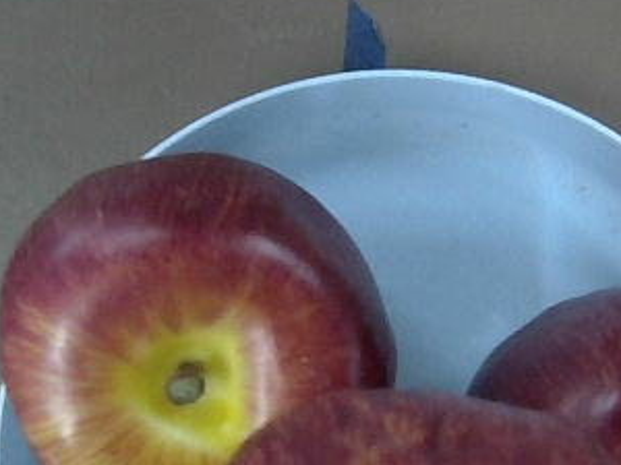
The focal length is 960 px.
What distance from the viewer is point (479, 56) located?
232 mm

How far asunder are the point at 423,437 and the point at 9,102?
0.160m

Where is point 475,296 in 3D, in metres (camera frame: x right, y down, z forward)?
(0.039, 0.015, 0.229)

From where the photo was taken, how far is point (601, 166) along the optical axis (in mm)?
218

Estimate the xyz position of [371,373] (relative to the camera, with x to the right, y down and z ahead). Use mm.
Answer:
(11, 25, 172)

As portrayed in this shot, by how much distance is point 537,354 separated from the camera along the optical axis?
0.187 meters

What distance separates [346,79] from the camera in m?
0.209

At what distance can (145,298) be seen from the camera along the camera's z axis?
0.166 metres

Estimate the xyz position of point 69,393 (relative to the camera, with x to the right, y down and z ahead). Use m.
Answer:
(-0.042, 0.028, 0.167)

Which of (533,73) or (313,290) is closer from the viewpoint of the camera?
(313,290)

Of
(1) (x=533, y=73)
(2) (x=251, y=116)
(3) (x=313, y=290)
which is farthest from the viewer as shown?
(1) (x=533, y=73)

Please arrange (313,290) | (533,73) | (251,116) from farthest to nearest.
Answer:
(533,73), (251,116), (313,290)

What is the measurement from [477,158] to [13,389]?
4.45 inches

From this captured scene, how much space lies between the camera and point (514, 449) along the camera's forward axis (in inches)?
4.52

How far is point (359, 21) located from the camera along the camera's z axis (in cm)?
23.3

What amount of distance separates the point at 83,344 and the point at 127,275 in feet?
0.047

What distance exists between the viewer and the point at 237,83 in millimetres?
234

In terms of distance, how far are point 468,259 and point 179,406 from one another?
0.090m

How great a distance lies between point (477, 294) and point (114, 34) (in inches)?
4.24

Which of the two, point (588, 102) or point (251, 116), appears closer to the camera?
point (251, 116)

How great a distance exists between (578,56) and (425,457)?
0.147 metres

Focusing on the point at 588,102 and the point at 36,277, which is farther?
the point at 588,102

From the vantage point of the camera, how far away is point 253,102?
210mm
